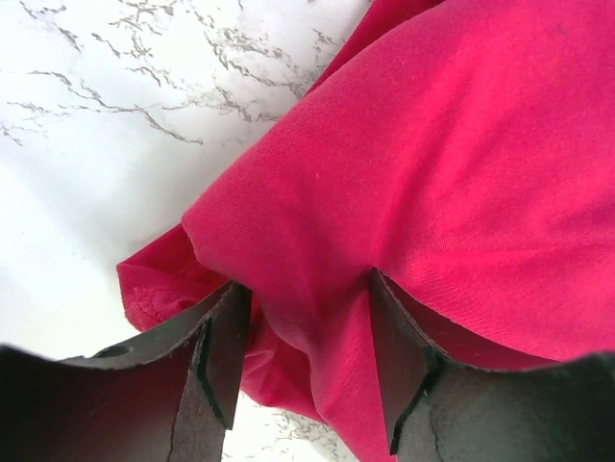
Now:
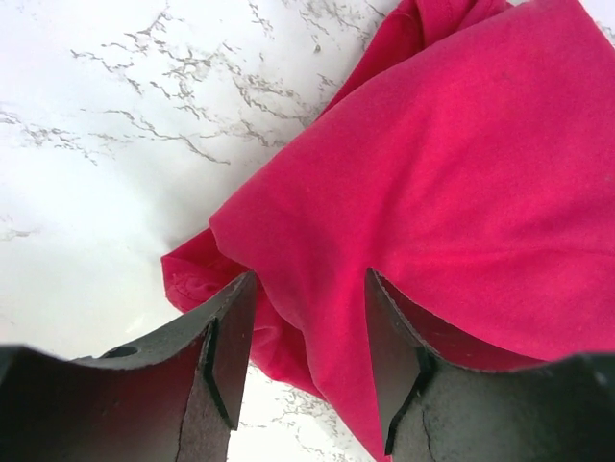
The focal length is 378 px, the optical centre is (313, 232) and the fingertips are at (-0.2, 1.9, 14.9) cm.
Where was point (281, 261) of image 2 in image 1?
[280, 268]
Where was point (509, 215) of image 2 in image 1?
[557, 203]
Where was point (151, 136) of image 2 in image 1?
[96, 107]
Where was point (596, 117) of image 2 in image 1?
out of view
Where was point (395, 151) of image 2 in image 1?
[425, 124]
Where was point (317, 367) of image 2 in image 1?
[321, 390]
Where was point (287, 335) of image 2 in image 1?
[282, 354]
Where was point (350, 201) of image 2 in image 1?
[371, 190]
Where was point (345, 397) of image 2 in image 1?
[355, 427]
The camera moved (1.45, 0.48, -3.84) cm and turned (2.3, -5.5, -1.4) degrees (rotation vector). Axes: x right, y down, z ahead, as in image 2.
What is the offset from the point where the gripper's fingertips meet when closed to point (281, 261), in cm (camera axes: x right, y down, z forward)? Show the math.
Same point in image 1: (280, 268)
Lens distortion: small
With the camera's turn undone = (280, 268) rotated by (-2.3, 5.5, 1.4) degrees = (315, 283)
Parallax in x = 315 - 281 = 34 px
Pixels from centre = 315 - 313 = 2 px
Depth = (focal length * move right - pixels from centre * move ahead) / parallax = (378 * 1.45 - 2 * (-3.84)) / 34 = (548.1 - (-7.68)) / 34 = 555.78 / 34 = 16.3 cm
Right of the camera = (x - centre x) * depth / focal length = (281 - 313) * 16.3 / 378 = -1.4 cm
Down from the camera = (y - centre y) * depth / focal length = (261 - 232) * 16.3 / 378 = 1.3 cm
From the fingertips = (right, down, depth) - fingertips = (-1.4, 1.3, 16.3) - (-0.2, 1.9, 14.9) = (-1.2, -0.6, 1.4) cm
If I closed now, would that point be between the fingertips? maybe
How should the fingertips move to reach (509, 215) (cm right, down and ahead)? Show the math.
Same point in image 1: (557, 203)
Lens distortion: small
With the camera's turn undone = (557, 203) rotated by (-2.3, 5.5, 1.4) degrees = (612, 224)
Parallax in x = 612 - 509 = 103 px
Pixels from centre = 612 - 313 = 299 px
Depth = (focal length * move right - pixels from centre * move ahead) / parallax = (378 * 1.45 - 299 * (-3.84)) / 103 = (548.1 - (-1148.16)) / 103 = 1696.26 / 103 = 16.5 cm
Right of the camera: about 8.7 cm
Down from the camera: about -0.7 cm
From the fingertips = (right, down, depth) - fingertips = (8.7, -0.7, 16.5) - (-0.2, 1.9, 14.9) = (8.9, -2.6, 1.6) cm
If I closed now, would that point be between the fingertips? no
